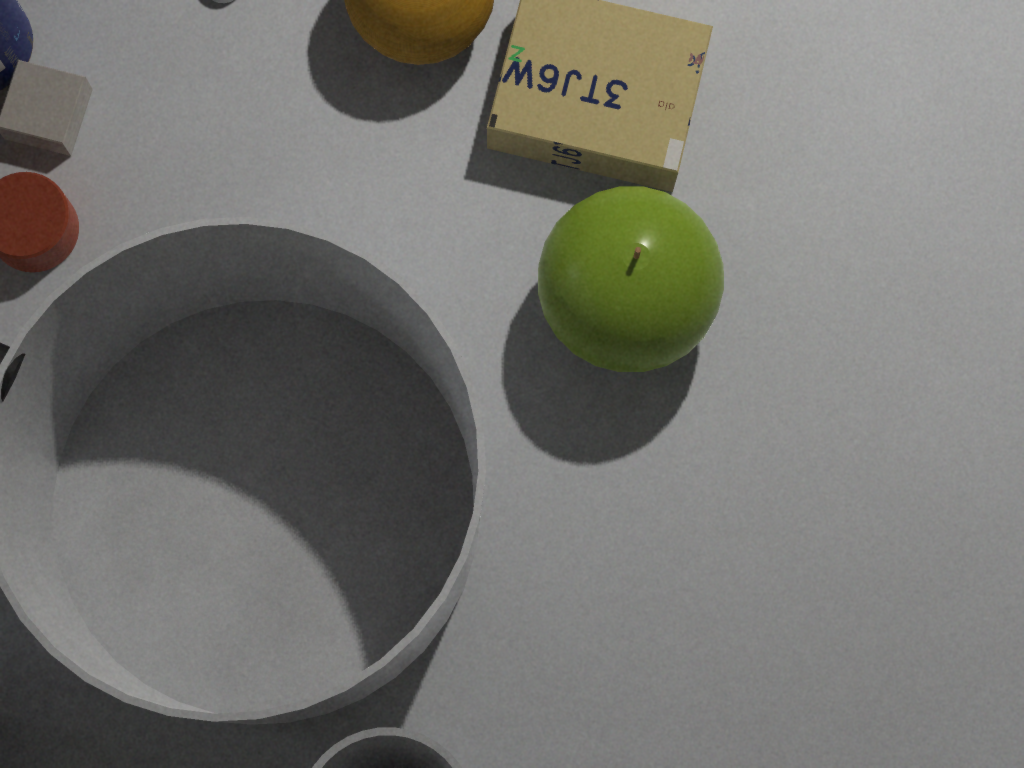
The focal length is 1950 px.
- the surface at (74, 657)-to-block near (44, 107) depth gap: 5.2 inches
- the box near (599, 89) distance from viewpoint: 34.9 inches
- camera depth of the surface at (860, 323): 35.2 inches
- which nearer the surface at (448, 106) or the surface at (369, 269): the surface at (369, 269)
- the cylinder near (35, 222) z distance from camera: 34.5 inches
